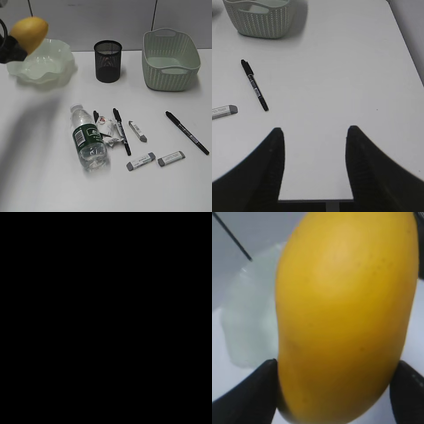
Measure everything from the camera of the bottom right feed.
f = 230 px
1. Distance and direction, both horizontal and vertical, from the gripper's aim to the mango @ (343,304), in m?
right by 0.00 m; up by 0.05 m
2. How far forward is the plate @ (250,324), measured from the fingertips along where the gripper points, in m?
0.20 m
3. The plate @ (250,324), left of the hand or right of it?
left
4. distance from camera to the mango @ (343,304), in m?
0.07 m
